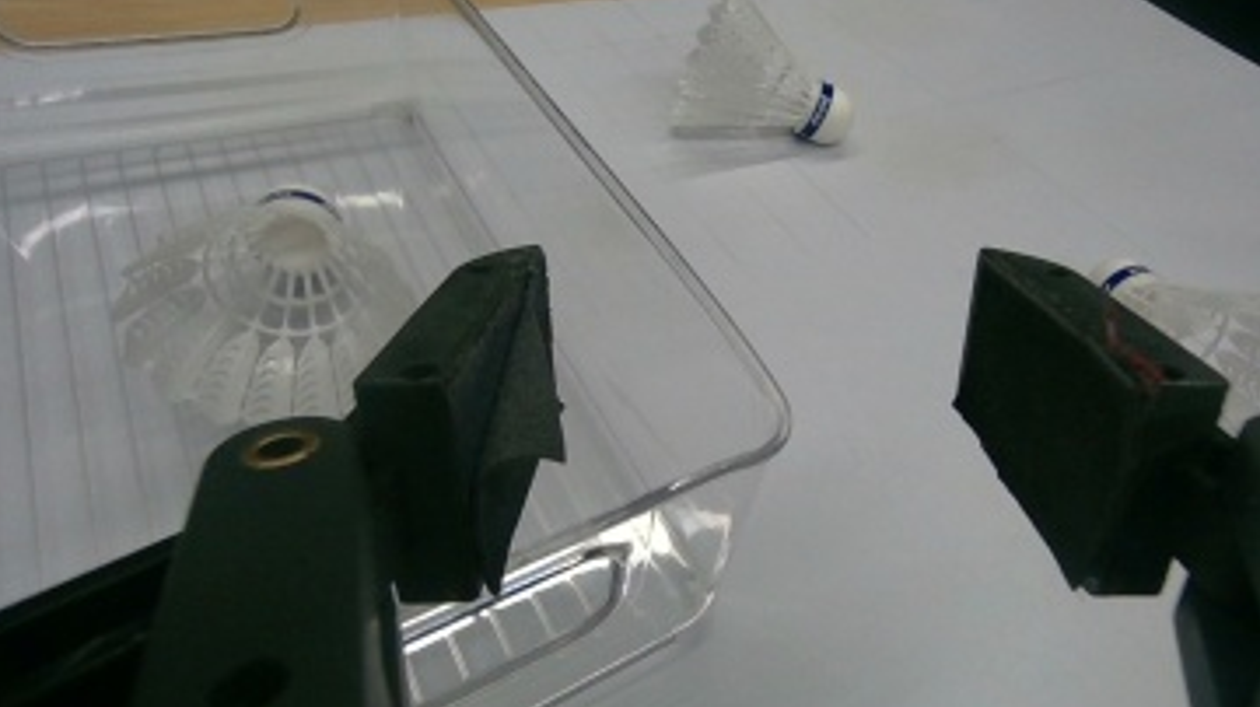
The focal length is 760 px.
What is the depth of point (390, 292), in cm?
24.5
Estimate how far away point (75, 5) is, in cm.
34.7
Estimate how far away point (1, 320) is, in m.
0.21
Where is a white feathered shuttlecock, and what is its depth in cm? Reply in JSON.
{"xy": [264, 302], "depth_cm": 22.0}
